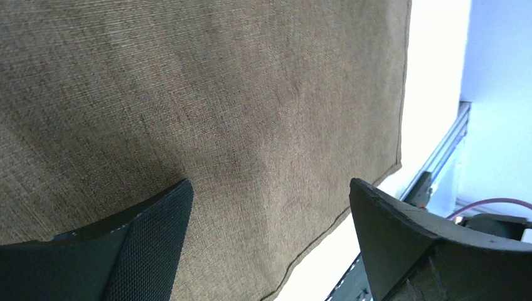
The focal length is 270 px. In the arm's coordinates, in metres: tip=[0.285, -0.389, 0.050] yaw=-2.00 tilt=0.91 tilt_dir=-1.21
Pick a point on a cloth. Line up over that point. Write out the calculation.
Cloth: at (233, 94)
Going straight down, the gripper lands at: (234, 170)
Gap right in the picture ≈ -0.001 m
Gap up in the picture ≈ 0.047 m
Picture right, in the arm's axes = (cos(yaw), sin(yaw)) = (cos(-2.00), sin(-2.00)) = (-0.416, -0.909)
Picture up, in the arm's axes = (-sin(yaw), cos(yaw)) = (0.909, -0.416)
Move = gap right * picture right + gap up * picture up = -0.001 * (-0.416, -0.909) + 0.047 * (0.909, -0.416) = (0.043, -0.019) m
Target = tip + move = (0.285, -0.389) + (0.043, -0.019) = (0.328, -0.408) m
Distance to move = sqrt(0.043^2 + (-0.019)^2) = 0.047 m
Lined up before the move (within 0.02 m)? 0.047 >= 0.02, so no
